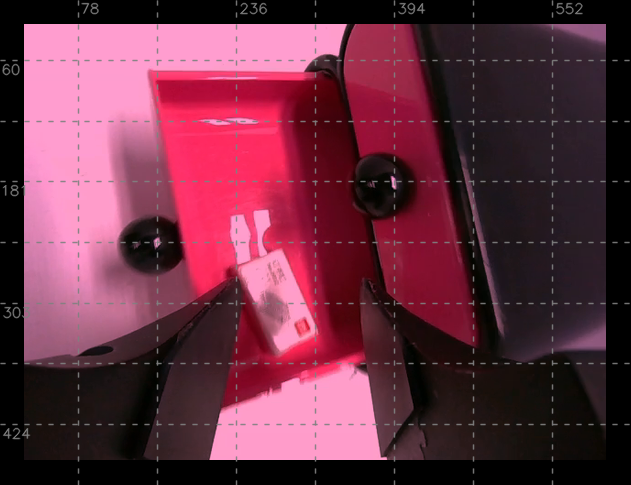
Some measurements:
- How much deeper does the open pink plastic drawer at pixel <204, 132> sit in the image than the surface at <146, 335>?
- 0.124 m
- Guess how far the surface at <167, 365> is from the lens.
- 0.076 m
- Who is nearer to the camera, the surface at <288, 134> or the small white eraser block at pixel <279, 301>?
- The small white eraser block at pixel <279, 301>
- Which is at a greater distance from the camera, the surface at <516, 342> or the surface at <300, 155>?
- The surface at <300, 155>
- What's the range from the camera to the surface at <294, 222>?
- 0.226 m
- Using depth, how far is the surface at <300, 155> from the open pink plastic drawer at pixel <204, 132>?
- 0.060 m
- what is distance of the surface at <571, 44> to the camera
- 0.213 m
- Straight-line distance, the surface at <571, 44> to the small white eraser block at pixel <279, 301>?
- 0.230 m
